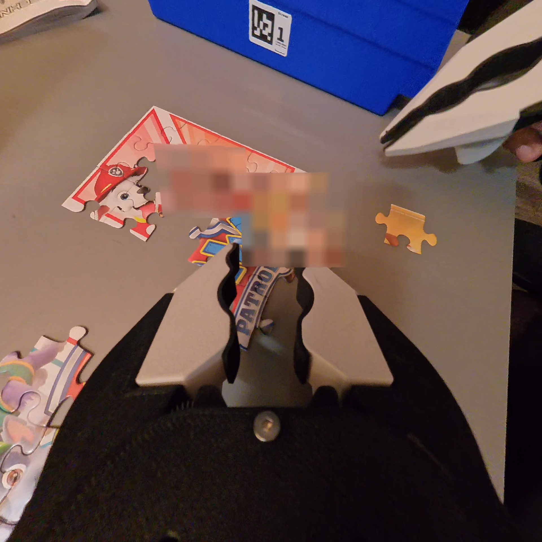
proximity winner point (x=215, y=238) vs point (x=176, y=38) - point (x=215, y=238)
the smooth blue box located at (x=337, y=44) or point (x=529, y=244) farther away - point (x=529, y=244)
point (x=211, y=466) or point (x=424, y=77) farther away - point (x=424, y=77)
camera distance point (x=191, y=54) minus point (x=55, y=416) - 10.4 cm
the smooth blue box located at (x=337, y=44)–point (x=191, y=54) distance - 14.5 cm
